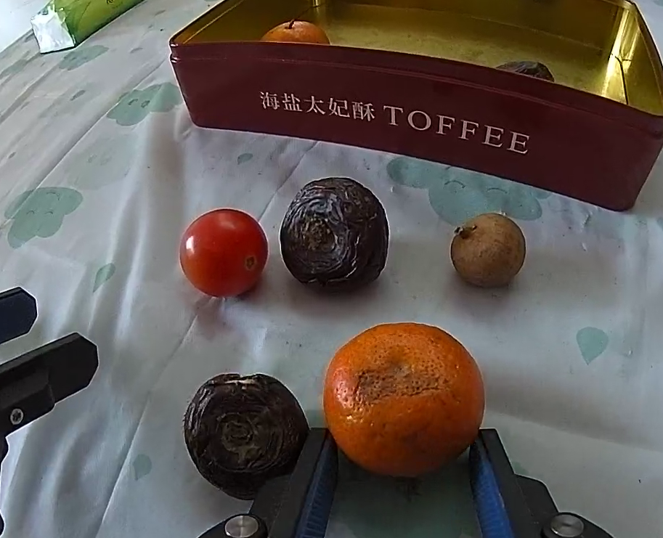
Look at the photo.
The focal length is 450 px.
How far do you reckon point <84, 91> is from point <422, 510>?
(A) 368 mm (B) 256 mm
A

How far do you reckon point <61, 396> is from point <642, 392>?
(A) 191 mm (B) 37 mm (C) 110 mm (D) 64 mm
A

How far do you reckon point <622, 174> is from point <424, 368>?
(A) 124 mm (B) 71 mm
A

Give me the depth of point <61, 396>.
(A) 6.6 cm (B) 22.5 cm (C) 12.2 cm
C

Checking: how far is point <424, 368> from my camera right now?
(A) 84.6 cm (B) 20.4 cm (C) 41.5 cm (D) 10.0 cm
D

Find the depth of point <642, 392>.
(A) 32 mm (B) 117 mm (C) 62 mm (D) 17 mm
B

